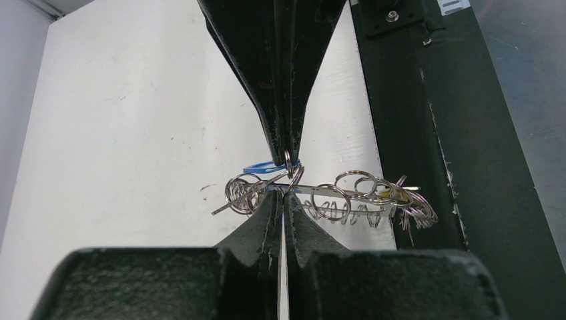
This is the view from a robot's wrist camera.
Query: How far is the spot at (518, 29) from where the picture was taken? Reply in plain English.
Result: It's 11.8 inches away.
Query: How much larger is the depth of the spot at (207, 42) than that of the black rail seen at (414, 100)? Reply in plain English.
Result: by 5.9 inches
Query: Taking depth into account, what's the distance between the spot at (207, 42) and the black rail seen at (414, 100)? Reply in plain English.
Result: My estimate is 13.3 inches.
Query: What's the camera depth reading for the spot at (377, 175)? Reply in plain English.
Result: Roughly 12.4 inches from the viewpoint.
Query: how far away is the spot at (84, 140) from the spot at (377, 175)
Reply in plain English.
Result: Approximately 20.5 inches.
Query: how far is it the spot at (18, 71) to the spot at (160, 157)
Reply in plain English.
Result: roughly 18.5 inches
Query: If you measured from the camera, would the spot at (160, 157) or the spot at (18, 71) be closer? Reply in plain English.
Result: That would be the spot at (160, 157).
